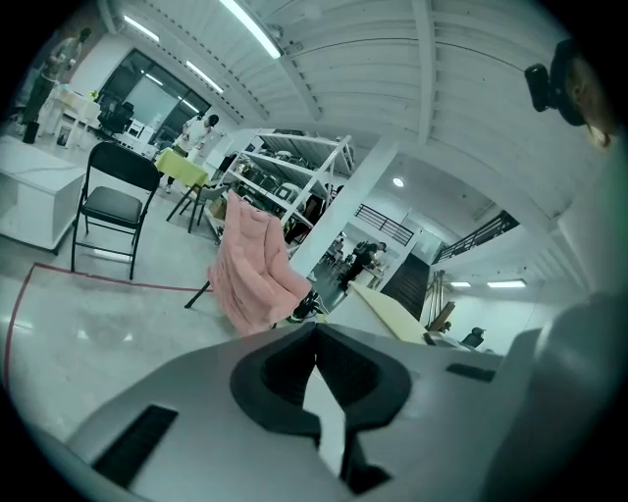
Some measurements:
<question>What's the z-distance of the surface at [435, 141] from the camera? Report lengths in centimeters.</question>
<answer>134.0 cm</answer>
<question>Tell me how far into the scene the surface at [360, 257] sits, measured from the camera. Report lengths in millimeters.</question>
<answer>3732 mm</answer>
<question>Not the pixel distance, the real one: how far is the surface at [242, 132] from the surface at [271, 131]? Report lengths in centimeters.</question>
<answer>121.6 cm</answer>
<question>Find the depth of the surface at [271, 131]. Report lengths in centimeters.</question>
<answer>407.7 cm</answer>
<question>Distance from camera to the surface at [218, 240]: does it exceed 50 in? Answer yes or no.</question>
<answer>yes</answer>
